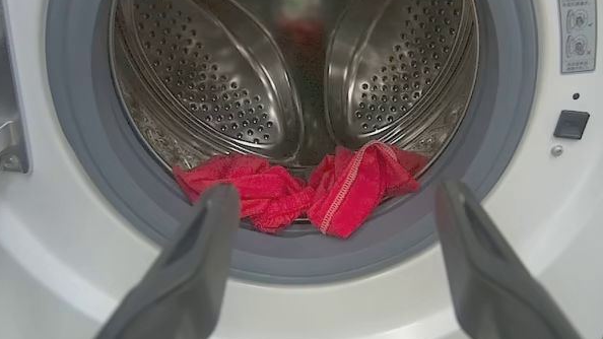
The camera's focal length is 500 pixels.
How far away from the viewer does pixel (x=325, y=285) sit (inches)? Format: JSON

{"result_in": 17.0}

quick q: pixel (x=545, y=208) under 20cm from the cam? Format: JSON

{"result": false}

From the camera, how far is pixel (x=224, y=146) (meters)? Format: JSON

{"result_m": 0.766}

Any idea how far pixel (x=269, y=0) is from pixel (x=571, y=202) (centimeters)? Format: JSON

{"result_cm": 46.4}

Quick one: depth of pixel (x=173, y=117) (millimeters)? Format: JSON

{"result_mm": 745}

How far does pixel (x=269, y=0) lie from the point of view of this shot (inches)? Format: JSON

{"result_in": 26.4}

